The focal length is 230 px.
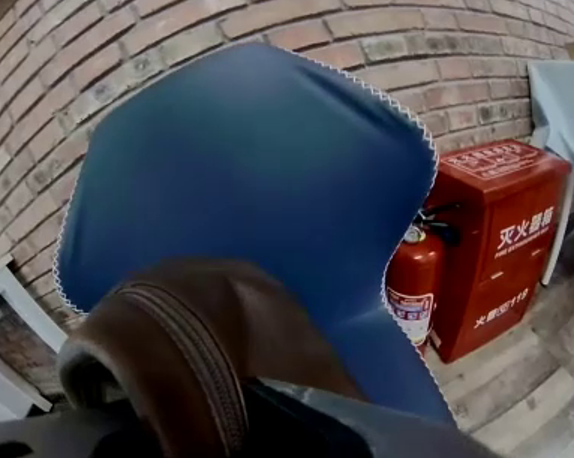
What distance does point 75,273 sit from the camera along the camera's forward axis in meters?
0.20

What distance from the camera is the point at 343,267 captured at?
27.8cm

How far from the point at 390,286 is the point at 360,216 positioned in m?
0.33

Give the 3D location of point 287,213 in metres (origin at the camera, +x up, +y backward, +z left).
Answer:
(0.017, -0.247, 0.000)

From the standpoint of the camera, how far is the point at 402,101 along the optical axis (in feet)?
1.49

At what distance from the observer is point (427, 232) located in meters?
0.46

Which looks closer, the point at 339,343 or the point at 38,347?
the point at 339,343

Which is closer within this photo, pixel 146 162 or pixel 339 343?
pixel 146 162

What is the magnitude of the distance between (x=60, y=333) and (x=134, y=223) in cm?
62.8

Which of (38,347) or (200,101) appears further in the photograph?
(38,347)

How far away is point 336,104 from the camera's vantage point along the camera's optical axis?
0.23 m

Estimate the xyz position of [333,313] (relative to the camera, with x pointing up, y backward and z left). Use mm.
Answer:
(-114, -300, -67)

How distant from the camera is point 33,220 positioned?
35.2 centimetres

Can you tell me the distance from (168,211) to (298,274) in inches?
6.69

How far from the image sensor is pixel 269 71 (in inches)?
9.25

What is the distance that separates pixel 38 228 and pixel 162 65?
493 millimetres

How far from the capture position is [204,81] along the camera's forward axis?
0.764 feet

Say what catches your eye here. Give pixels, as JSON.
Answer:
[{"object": "brown bag", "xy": [188, 340]}]
